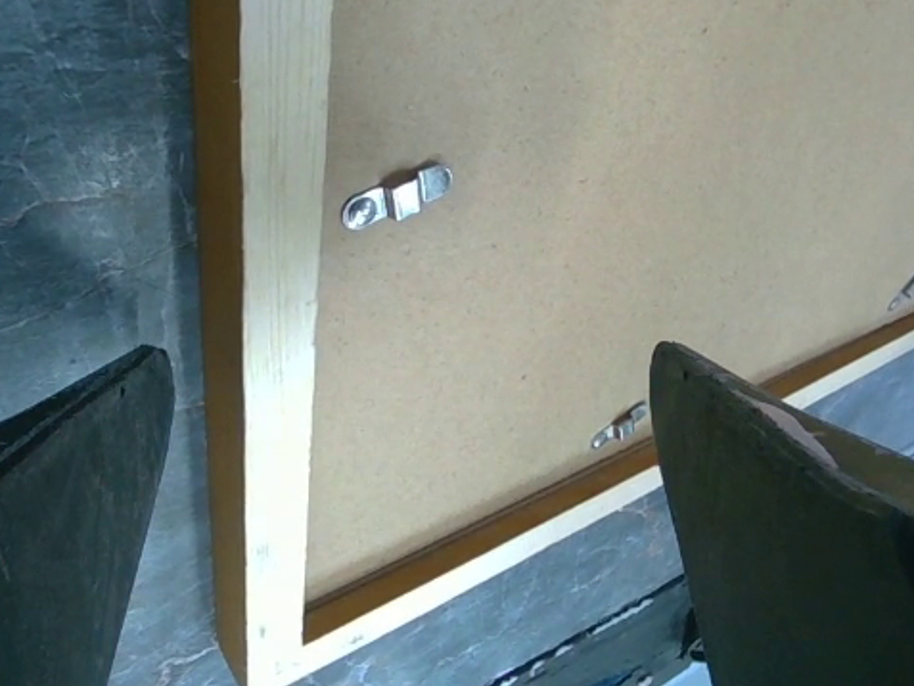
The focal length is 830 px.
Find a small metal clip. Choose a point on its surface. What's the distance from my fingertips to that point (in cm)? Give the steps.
Where the fingertips would meet: pixel (406, 363), depth ≈ 14.9 cm
Small metal clip: pixel (395, 200), depth ≈ 15.9 cm
Ahead = object depth − fingertip depth = 15.9 − 14.9 = 1.0 cm
Right of the fingertips ≈ -0.2 cm
Down from the fingertips ≈ -3.0 cm
Distance = √(ahead² + right² + down²) = √(1.0² + (-0.2)² + (-3.0)²) = 3.2 cm
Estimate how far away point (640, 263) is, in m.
0.22
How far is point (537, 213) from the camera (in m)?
0.19
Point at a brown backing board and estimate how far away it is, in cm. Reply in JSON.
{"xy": [757, 66], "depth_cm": 20.7}
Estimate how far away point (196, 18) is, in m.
0.13
